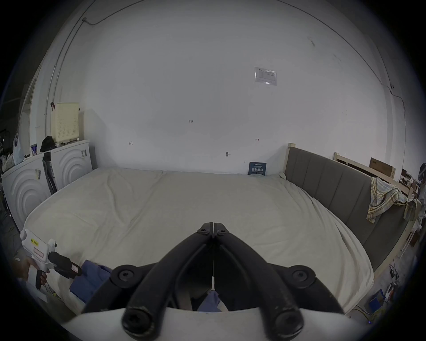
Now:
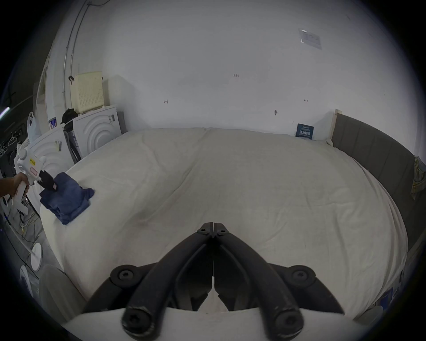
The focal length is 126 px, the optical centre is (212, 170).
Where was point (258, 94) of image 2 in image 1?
[210, 138]
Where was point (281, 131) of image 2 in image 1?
[233, 171]
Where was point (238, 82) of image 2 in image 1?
[192, 128]
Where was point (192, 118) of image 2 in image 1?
[153, 161]
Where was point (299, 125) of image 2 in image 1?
[251, 163]
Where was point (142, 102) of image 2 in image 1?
[111, 141]
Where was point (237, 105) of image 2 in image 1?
[191, 149]
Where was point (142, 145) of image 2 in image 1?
[106, 188]
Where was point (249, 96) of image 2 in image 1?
[202, 140]
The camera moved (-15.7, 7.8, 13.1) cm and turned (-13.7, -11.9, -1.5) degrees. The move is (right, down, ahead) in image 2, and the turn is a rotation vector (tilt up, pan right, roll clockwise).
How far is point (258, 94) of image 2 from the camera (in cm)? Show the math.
Match in image 1: (210, 138)
Lens distortion: too large to triangulate
Depth by eye ≈ 85.6 cm
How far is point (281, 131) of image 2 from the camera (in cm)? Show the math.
Match in image 1: (233, 171)
Lens distortion: too large to triangulate
Depth by eye ≈ 97.1 cm
